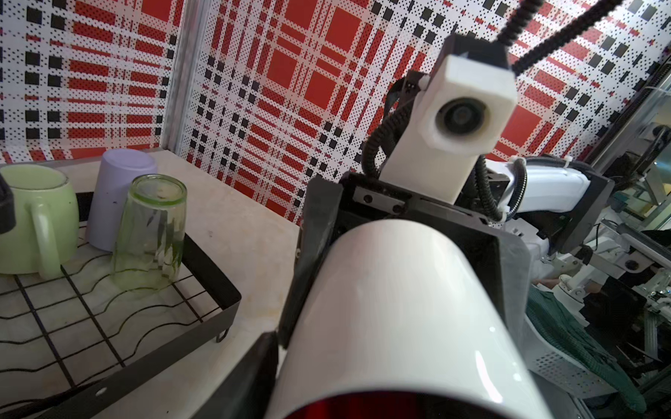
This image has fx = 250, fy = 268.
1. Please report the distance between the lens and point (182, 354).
It's 319 millimeters away.
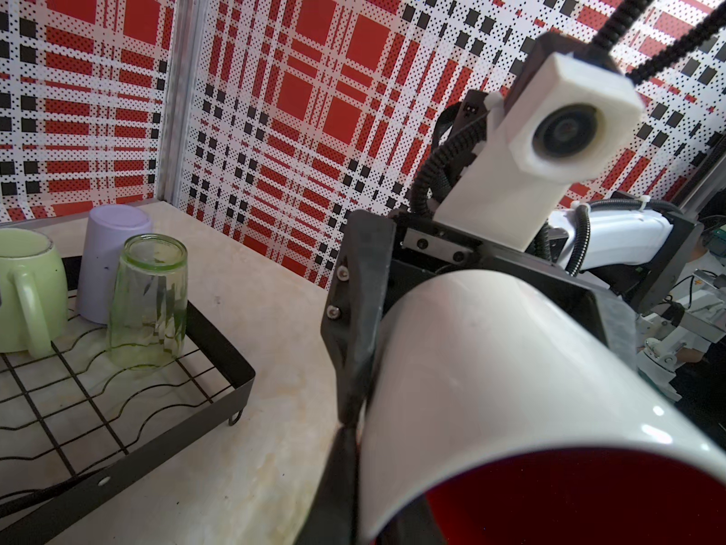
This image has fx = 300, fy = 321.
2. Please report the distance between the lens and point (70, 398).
It's 329 millimeters away.
